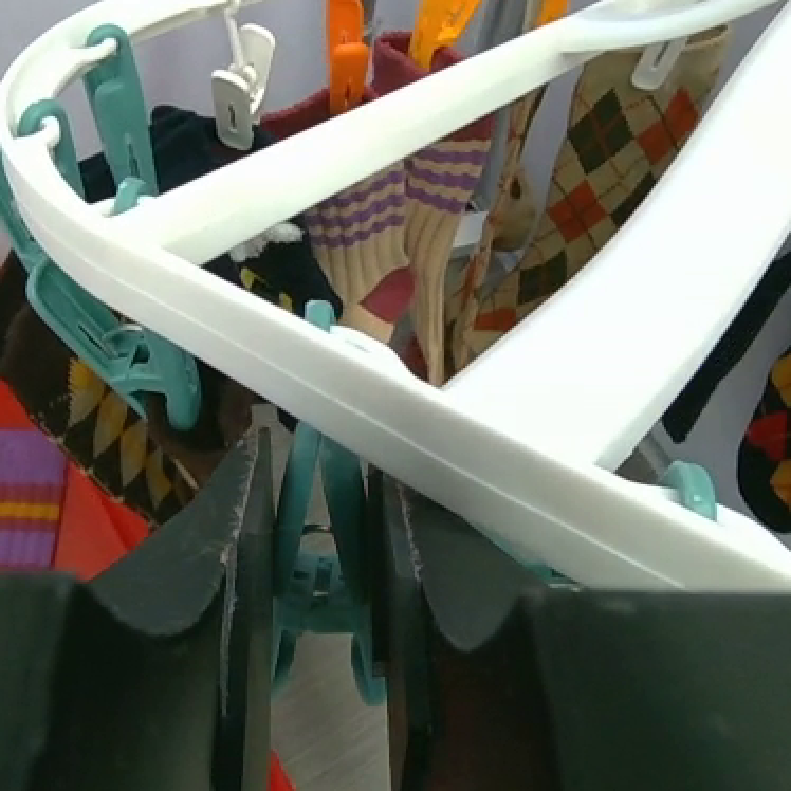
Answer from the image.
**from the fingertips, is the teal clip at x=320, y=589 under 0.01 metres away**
no

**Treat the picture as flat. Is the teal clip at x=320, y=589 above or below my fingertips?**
below

